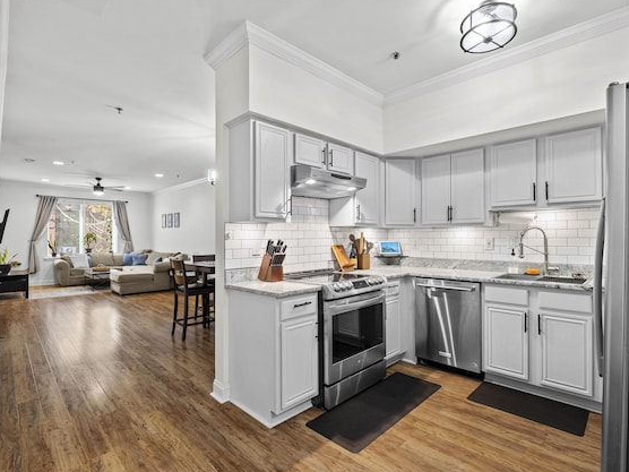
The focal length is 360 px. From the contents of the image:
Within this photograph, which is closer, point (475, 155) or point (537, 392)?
point (537, 392)

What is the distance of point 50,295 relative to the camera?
787cm

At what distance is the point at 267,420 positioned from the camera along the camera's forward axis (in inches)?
97.9

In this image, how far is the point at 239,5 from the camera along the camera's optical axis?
240 centimetres

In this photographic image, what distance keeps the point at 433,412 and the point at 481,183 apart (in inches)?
84.8

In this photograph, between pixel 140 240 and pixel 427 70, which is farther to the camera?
pixel 140 240

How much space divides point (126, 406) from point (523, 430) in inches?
114

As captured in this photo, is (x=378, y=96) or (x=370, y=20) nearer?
(x=370, y=20)

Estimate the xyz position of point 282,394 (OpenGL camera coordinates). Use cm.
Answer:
(-22, -109, -245)

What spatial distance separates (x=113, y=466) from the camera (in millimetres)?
2066

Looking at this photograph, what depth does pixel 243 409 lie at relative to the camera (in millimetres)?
2683

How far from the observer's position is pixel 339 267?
3.84 m

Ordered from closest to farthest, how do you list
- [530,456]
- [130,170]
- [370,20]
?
[530,456], [370,20], [130,170]

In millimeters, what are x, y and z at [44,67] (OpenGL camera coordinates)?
(-2347, 1468, -3150)

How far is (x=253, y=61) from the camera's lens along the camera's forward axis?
2.71m

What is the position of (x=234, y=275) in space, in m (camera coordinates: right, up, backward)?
(-0.65, -0.32, -2.92)

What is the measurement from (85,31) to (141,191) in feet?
31.3

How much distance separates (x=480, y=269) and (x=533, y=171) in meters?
1.12

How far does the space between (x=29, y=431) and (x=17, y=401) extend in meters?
0.63

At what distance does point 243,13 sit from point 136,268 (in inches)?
307

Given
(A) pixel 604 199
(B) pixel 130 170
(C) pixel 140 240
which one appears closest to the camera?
(A) pixel 604 199

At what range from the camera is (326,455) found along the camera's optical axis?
2126 millimetres

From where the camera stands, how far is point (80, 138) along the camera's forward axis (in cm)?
536
